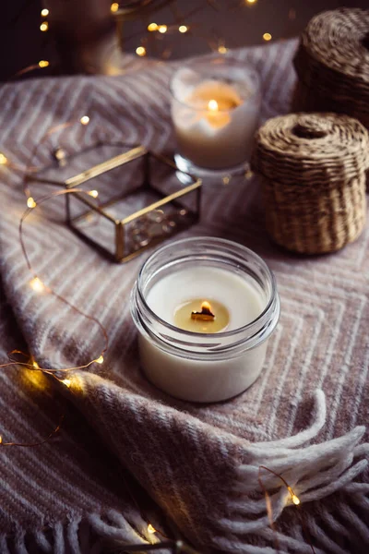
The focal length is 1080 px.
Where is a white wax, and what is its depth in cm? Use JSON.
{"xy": [203, 369], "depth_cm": 58.3}
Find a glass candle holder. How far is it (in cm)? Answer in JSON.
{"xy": [203, 317], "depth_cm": 59.8}
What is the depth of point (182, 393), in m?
0.604
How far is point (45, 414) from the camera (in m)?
0.608
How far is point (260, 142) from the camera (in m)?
0.662
